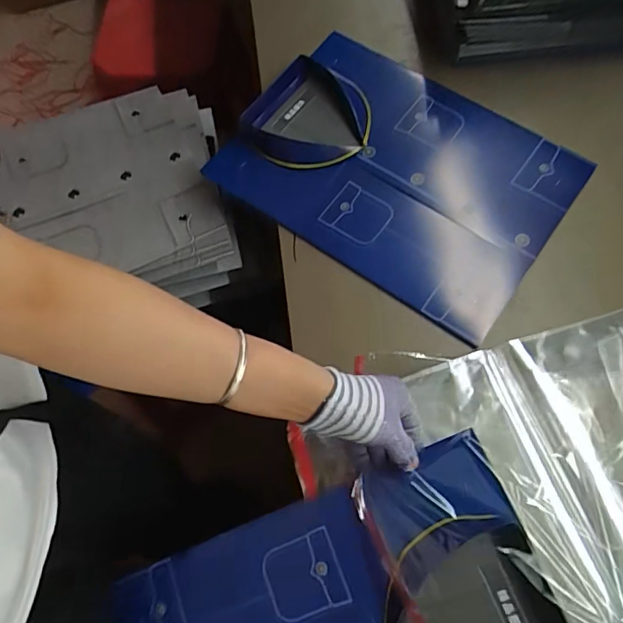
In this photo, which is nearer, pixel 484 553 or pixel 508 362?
pixel 484 553

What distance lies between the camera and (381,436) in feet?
1.316

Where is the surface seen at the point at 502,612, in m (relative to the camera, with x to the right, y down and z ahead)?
(0.153, 0.241, 0.397)

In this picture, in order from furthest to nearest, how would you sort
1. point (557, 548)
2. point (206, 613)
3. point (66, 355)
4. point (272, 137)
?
point (272, 137)
point (206, 613)
point (557, 548)
point (66, 355)

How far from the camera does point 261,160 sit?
0.607 metres

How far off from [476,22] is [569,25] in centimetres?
11.9

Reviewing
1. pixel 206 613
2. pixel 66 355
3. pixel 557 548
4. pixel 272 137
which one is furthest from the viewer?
pixel 272 137

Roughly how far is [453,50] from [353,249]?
28.9 cm

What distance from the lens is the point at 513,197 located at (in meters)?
0.583

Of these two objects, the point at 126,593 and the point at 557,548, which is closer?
the point at 557,548

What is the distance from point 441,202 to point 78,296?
419 mm

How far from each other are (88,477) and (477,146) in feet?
1.879

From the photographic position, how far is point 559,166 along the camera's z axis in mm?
594

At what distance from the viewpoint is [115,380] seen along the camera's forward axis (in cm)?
35.2

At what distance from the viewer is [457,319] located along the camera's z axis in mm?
526

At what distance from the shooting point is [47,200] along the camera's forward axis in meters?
0.657

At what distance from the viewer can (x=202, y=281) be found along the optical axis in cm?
65.1

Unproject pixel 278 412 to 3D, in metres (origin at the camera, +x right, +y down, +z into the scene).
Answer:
(-0.026, 0.080, 0.391)

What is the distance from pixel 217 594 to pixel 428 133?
56.8 centimetres

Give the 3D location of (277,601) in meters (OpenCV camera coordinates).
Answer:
(-0.031, 0.263, 0.450)

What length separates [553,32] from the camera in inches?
23.76

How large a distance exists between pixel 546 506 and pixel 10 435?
1.383 feet

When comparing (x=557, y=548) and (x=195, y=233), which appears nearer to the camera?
(x=557, y=548)
